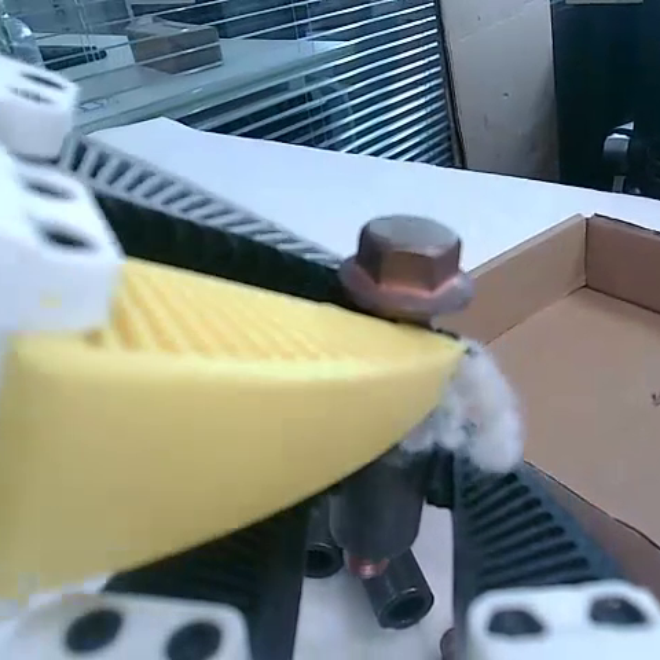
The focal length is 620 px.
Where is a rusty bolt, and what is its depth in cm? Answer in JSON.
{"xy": [402, 275], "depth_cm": 8.7}
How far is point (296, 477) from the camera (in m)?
0.07
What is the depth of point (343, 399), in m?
0.07
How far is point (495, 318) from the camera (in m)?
0.29
